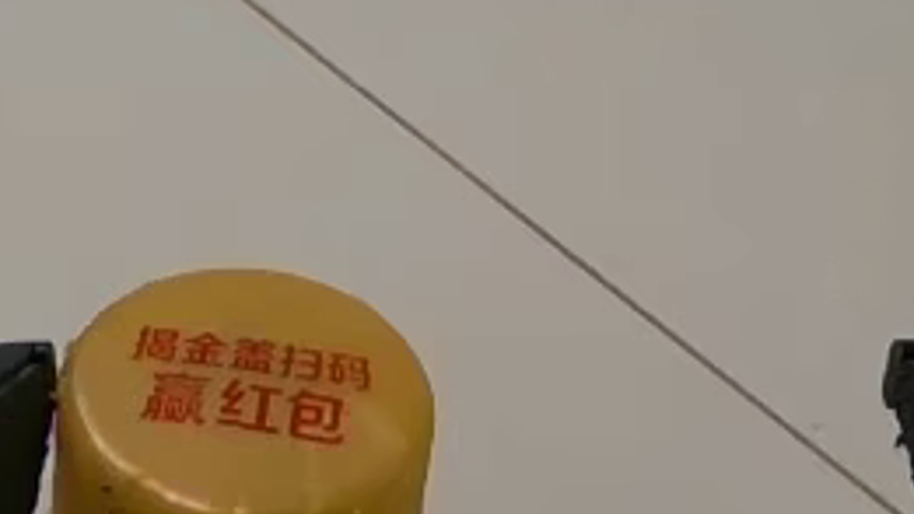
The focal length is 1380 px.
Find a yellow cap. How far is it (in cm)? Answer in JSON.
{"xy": [246, 431], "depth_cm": 9.2}
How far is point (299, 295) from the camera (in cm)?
10.4
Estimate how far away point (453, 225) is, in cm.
41.5
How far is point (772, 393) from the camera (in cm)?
34.7
